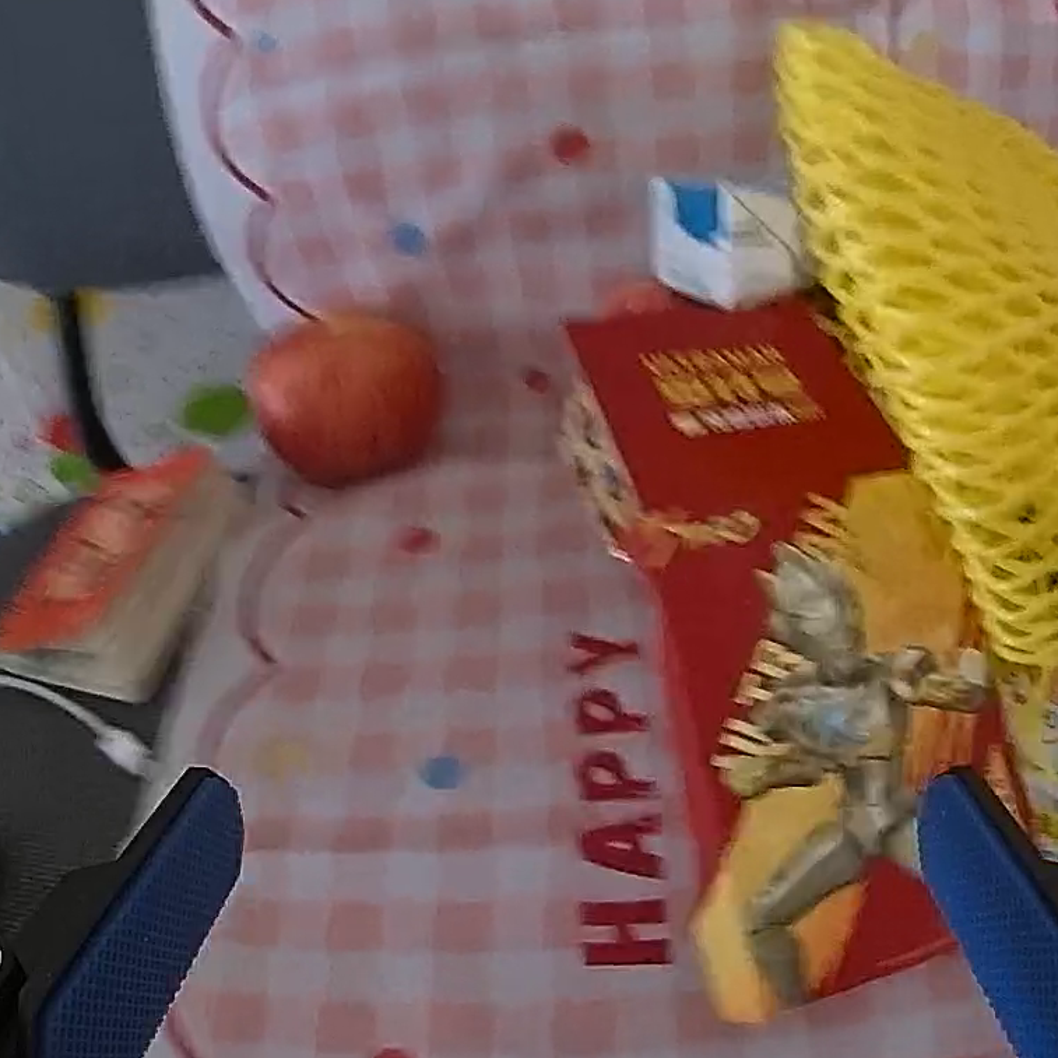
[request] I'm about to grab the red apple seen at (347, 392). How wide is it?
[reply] 79mm
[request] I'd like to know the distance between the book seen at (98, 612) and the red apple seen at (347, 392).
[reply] 127mm
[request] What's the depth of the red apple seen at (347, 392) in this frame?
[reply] 325mm
